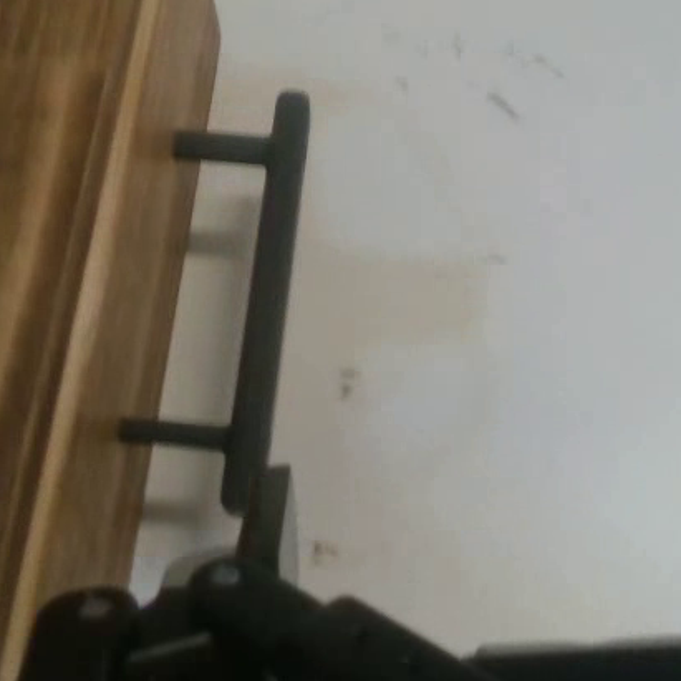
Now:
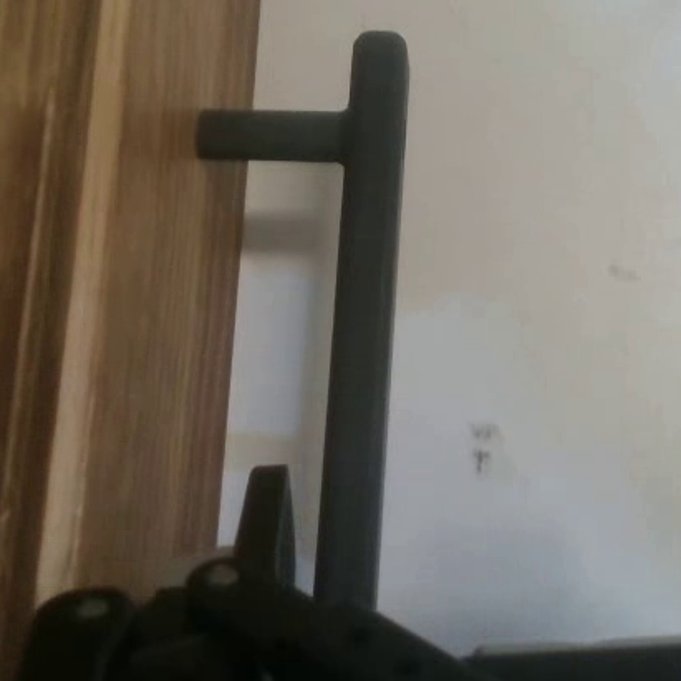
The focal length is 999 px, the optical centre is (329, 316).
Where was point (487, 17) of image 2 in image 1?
[362, 118]
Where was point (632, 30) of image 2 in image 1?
[453, 132]
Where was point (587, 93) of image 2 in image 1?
[424, 167]
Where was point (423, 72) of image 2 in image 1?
[318, 147]
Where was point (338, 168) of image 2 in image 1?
[258, 202]
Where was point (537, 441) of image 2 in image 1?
[384, 380]
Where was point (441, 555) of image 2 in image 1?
[314, 455]
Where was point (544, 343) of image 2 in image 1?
[391, 318]
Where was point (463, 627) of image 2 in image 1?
[327, 503]
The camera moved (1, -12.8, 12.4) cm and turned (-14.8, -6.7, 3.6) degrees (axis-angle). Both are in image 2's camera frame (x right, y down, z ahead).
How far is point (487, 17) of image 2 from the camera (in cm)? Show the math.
In image 1: (362, 118)
Lens distortion: small
Without the rotation = (362, 118) rotated by (14.8, 6.7, -3.6) degrees = (467, -181)
Disparity in y = -181 − 17 = -198 px
Pixels from centre = -181 − 316 = -497 px
Depth = (focal length × move down − pixels from centre × move ahead) ÷ disparity = (999 × (-12.8) − (-497) × 12.4) ÷ (-198) = (-12787.2 − (-6162.8)) ÷ (-198) = -6624.4 ÷ (-198) = 33.5 cm
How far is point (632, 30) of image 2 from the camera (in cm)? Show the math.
In image 1: (453, 132)
Lens distortion: small
Without the rotation = (453, 132) rotated by (14.8, 6.7, -3.6) degrees = (569, -175)
Disparity in y = -175 − 30 = -205 px
Pixels from centre = -175 − 316 = -491 px
Depth = (focal length × move down − pixels from centre × move ahead) ÷ disparity = (999 × (-12.8) − (-491) × 12.4) ÷ (-205) = (-12787.2 − (-6088.4)) ÷ (-205) = -6698.8 ÷ (-205) = 32.7 cm
